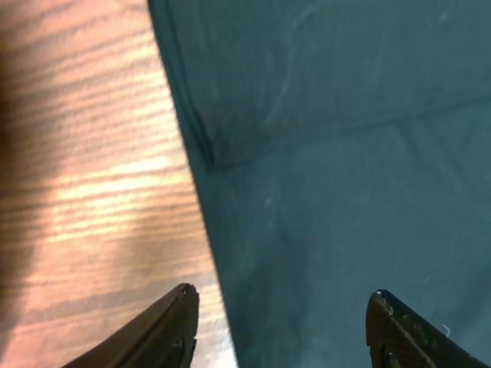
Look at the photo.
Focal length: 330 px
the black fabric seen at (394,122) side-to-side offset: 3in to the right
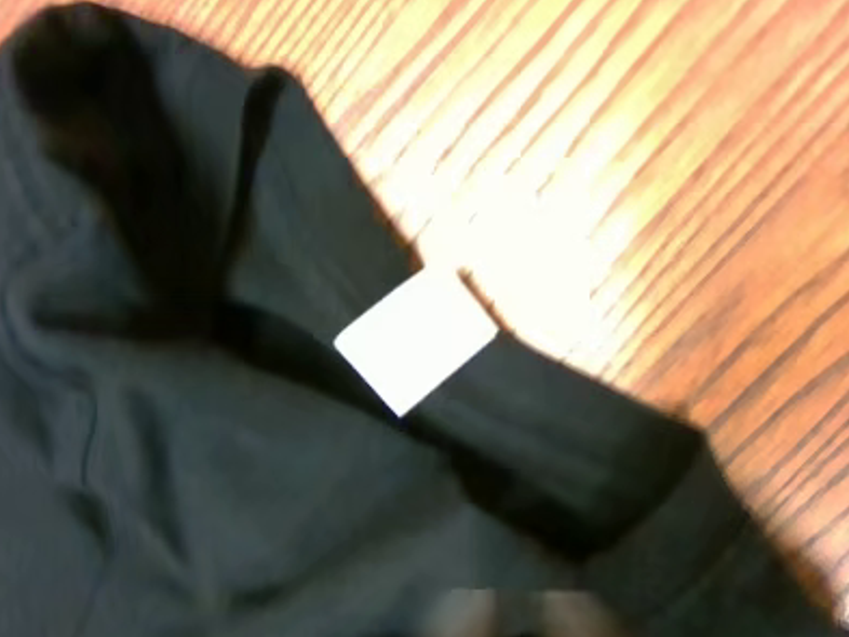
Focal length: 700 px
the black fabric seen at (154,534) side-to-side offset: 4in to the left
